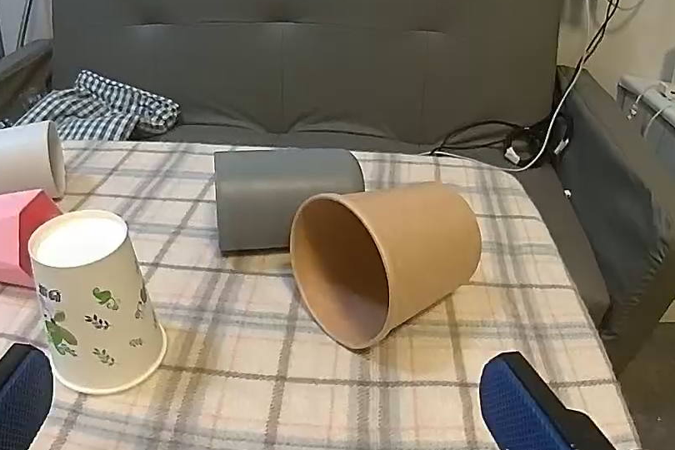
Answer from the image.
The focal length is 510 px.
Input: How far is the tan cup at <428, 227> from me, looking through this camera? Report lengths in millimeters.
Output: approximately 267 millimeters
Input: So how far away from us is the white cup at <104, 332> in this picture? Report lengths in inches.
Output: approximately 9.4 inches
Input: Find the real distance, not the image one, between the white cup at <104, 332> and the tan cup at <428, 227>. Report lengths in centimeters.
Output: approximately 17.7 centimeters
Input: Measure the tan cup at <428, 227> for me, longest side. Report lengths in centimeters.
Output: approximately 11.2 centimeters
